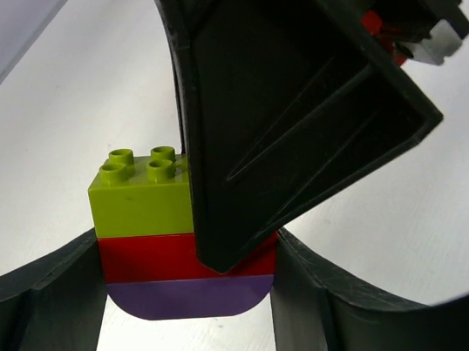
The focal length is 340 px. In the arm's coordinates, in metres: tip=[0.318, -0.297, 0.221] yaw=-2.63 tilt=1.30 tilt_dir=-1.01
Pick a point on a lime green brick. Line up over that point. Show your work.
Lime green brick: at (138, 193)
Where the gripper would land: (187, 232)
Offset right in the picture ≈ -0.007 m
Offset up in the picture ≈ 0.000 m
Picture right, in the arm's axes = (cos(yaw), sin(yaw)) = (cos(-2.63), sin(-2.63)) = (-0.872, -0.490)
Picture up, in the arm's axes = (-sin(yaw), cos(yaw)) = (0.490, -0.872)
Move = offset right × picture right + offset up × picture up = -0.007 × (-0.872, -0.490) + 0.000 × (0.490, -0.872) = (0.006, 0.003) m
New position = tip + move = (0.318, -0.297) + (0.006, 0.003) = (0.324, -0.294) m
Length of the move = √(0.006² + 0.003²) = 0.007 m
Lined up already (within 0.02 m)? 0.007 < 0.02, so yes
